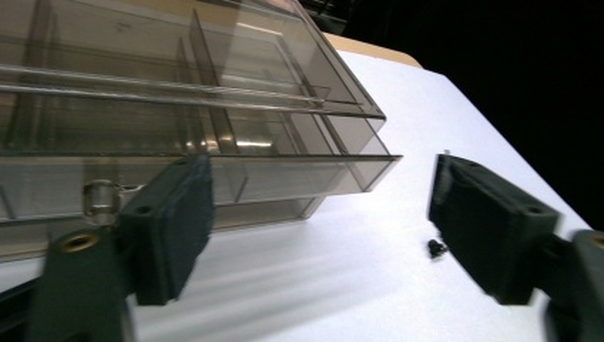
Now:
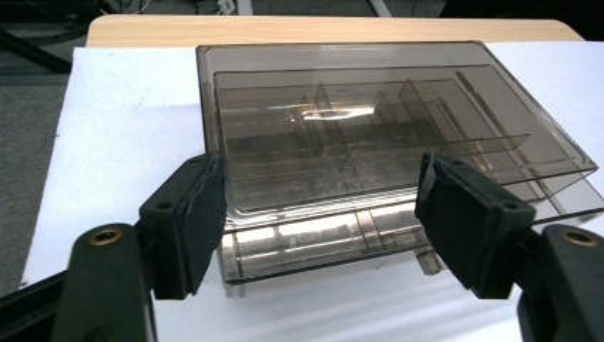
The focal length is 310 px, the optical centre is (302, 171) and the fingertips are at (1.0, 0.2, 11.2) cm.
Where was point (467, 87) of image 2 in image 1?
[286, 51]
